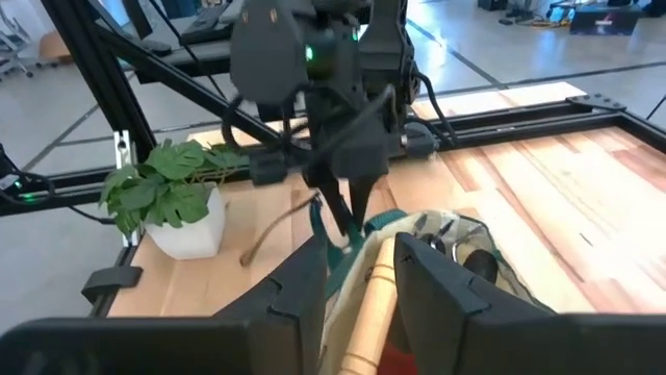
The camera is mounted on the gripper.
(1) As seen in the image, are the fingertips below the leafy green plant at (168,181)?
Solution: Yes.
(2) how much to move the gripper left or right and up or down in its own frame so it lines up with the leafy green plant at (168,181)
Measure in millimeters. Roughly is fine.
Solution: The gripper should go 169 mm to the left and 52 mm down.
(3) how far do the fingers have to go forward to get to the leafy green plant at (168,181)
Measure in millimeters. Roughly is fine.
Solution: Looks like 212 mm.
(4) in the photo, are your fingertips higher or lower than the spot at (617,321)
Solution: In the photo, the fingertips appear higher than the spot at (617,321).
